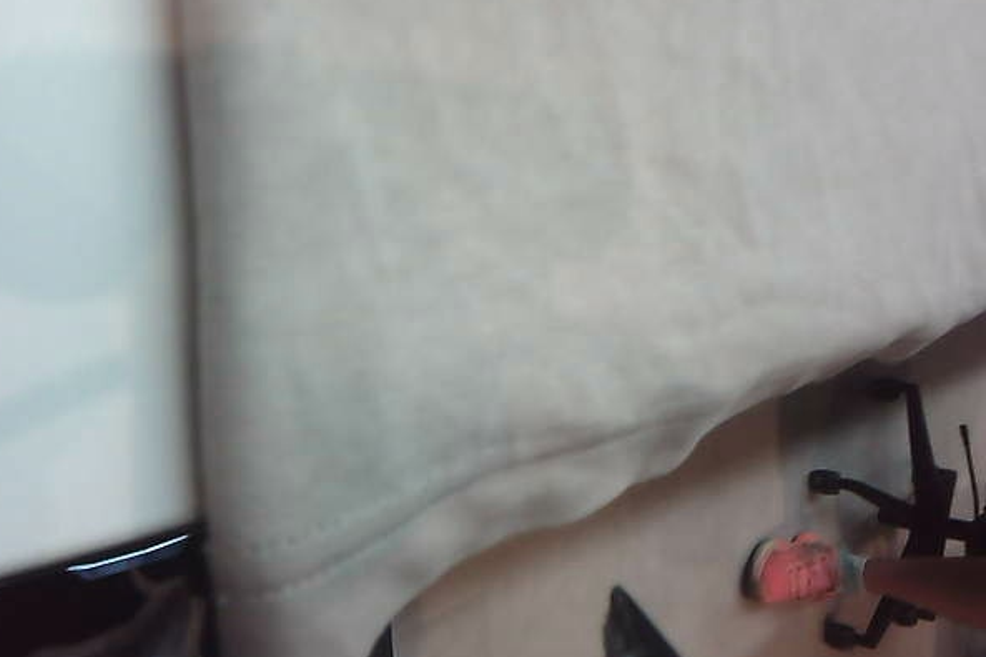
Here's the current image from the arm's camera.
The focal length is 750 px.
Which way should the end effector shift to line up with the T-shirt at pixel (296, 611), left or right? Answer: left
depth from camera for the T-shirt at pixel (296, 611)
In cm, please. Answer: 8.6
